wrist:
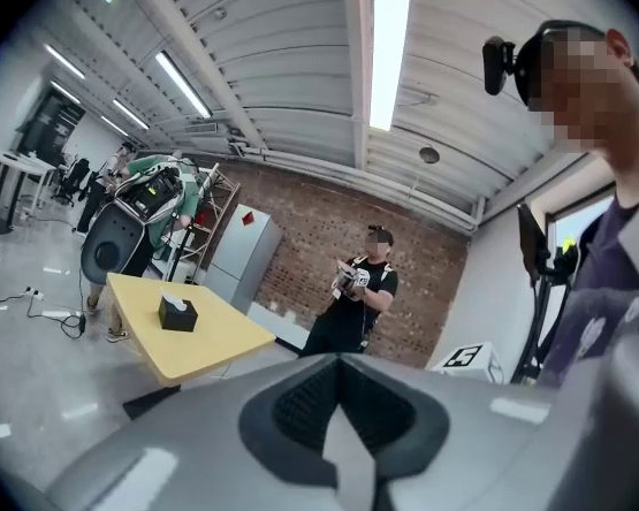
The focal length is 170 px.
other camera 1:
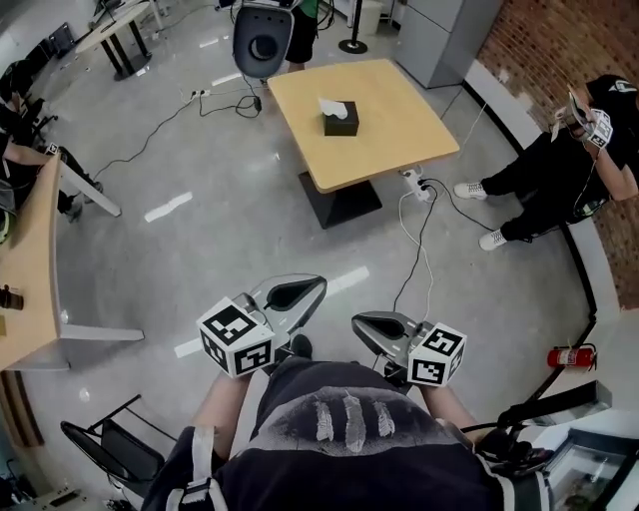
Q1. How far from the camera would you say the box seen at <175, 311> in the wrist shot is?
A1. Around 0.47 m

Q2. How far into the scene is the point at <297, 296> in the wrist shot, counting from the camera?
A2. Around 2.40 m

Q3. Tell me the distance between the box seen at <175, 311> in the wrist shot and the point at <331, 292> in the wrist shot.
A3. Around 1.99 m

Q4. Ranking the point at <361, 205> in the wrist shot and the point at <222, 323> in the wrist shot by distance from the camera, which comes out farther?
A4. The point at <361, 205> in the wrist shot

